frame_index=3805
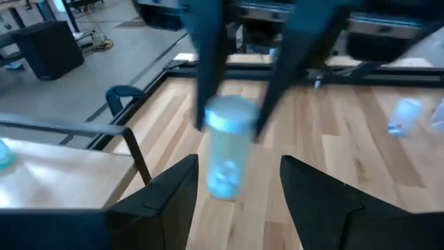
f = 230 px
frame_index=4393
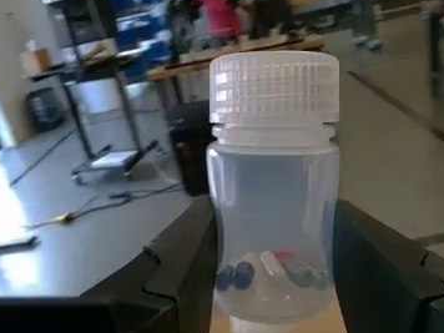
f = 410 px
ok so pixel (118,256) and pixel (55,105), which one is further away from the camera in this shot Pixel (55,105).
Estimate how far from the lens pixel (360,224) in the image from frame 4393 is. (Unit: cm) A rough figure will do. 9 cm.
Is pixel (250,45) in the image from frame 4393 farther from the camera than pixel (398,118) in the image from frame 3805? Yes.
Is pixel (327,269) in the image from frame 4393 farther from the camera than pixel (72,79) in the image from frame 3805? No.
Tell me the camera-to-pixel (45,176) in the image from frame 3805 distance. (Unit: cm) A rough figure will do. 20 cm.
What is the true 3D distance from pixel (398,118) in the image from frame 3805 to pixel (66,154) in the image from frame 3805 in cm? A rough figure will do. 50 cm.
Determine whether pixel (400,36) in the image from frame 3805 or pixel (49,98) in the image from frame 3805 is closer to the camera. Pixel (400,36) in the image from frame 3805.
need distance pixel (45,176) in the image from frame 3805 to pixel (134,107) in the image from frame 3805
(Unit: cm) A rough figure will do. 34 cm.
